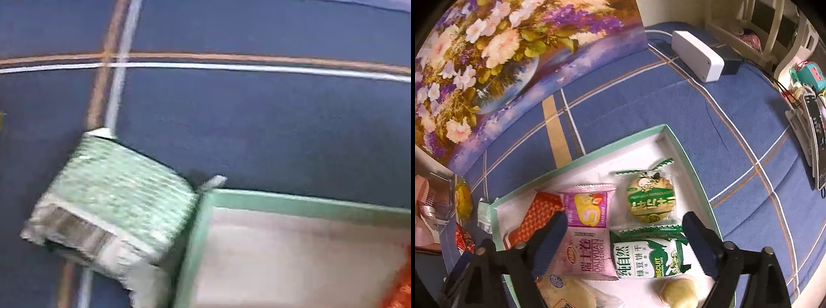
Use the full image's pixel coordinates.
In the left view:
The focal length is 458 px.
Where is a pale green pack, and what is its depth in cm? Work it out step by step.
Pixel: (118, 207)
Edge pixels: (89, 268), (157, 162)
Span in pixels = sqrt((157 - 89)^2 + (268 - 162)^2) = 126 px
Real span: about 5.4 cm
Distance = focal length * real span / span in pixels = 458 * 5.4 / 126 = 19.6 cm
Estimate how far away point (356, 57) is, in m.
0.268
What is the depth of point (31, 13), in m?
0.274
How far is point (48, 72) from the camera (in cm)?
25.1
